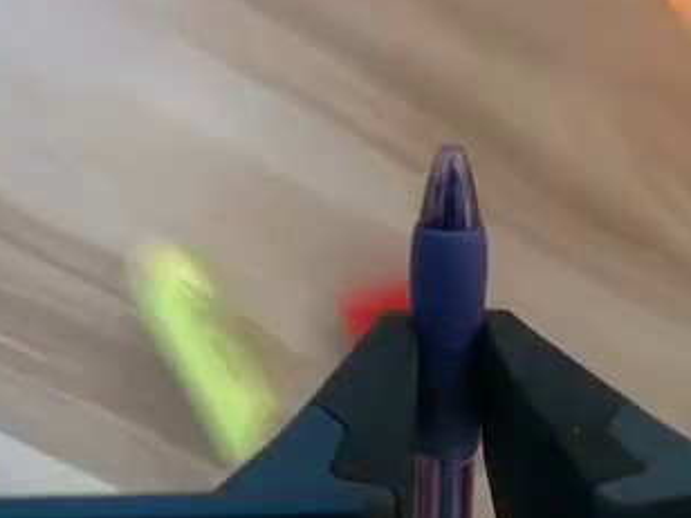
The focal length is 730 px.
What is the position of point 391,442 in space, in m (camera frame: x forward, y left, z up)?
(0.068, -0.004, -0.017)

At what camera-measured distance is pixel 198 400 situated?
0.591ft

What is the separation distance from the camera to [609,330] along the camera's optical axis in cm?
17.1

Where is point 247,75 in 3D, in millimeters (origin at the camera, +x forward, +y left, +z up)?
(165, 22, 42)

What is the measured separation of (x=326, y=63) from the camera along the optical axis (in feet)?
0.537

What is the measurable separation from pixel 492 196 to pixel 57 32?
0.106m

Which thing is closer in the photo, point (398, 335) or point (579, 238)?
point (398, 335)

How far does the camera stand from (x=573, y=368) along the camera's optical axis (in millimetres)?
85

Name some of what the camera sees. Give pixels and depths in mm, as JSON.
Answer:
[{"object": "purple pen", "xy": [445, 297], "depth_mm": 96}]

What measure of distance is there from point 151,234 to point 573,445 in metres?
0.127

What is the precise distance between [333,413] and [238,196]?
0.103 metres

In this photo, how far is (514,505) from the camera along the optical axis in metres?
0.086

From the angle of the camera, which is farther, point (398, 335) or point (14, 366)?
point (14, 366)

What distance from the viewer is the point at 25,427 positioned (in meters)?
0.184

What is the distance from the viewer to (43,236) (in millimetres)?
175

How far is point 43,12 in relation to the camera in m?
0.166

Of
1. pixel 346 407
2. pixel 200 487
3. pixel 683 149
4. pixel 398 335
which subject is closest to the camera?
pixel 346 407

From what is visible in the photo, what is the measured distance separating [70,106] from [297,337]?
2.95 inches
